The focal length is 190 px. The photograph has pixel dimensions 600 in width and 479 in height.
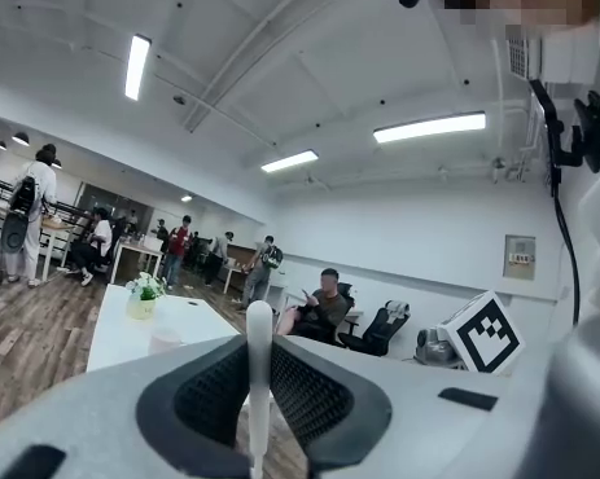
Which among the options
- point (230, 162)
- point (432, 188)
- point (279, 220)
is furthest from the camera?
point (279, 220)

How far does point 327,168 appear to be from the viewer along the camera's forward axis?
4.012m

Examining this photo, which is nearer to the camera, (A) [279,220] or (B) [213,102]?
(B) [213,102]

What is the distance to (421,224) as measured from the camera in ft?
10.095

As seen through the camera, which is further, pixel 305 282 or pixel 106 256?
pixel 305 282

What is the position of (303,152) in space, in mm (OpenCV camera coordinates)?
(92, -1358, 2929)

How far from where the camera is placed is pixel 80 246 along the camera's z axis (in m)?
1.765

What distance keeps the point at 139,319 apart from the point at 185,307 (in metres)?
0.350

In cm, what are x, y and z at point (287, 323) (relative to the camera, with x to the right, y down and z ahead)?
(-11.5, 87.9, 196.4)

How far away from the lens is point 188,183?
361.7 cm

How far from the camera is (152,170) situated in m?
3.012

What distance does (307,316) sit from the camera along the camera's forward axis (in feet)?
7.154

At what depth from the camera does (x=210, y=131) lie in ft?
11.525

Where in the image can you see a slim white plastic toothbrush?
[258,356]

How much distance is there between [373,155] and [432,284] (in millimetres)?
2263

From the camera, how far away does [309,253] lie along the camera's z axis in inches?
168.46

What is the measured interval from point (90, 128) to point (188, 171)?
2.169 m

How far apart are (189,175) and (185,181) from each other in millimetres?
175
